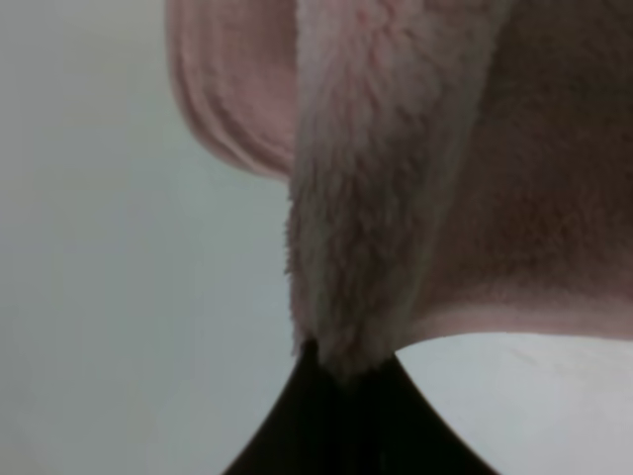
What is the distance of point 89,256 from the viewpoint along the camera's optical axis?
0.731 feet

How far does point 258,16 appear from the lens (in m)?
0.160

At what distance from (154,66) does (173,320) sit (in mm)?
88

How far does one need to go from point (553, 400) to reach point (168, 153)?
0.137m

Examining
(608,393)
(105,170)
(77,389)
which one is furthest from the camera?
(77,389)

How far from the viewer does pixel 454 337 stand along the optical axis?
0.578 feet

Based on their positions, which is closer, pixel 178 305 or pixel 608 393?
pixel 608 393

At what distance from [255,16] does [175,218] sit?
0.073 meters

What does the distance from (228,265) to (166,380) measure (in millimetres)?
61

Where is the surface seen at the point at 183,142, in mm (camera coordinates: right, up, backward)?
(-41, 29, -189)

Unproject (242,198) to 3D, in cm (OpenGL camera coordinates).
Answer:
(-2.3, 1.1, -18.8)

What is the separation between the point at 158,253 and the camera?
0.209 metres

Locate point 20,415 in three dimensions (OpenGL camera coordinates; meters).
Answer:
(-0.134, -0.081, -0.275)

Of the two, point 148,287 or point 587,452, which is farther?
point 148,287

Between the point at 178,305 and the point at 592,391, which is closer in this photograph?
the point at 592,391

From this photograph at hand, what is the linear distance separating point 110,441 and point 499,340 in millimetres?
171

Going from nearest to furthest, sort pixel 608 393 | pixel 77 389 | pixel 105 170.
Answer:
pixel 608 393
pixel 105 170
pixel 77 389

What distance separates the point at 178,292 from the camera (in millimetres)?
212

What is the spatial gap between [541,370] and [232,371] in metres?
0.103

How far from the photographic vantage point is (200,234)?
0.199 meters

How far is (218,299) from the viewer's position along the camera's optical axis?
0.675 ft

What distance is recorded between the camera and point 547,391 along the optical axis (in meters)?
0.171

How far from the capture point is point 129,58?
18.4cm
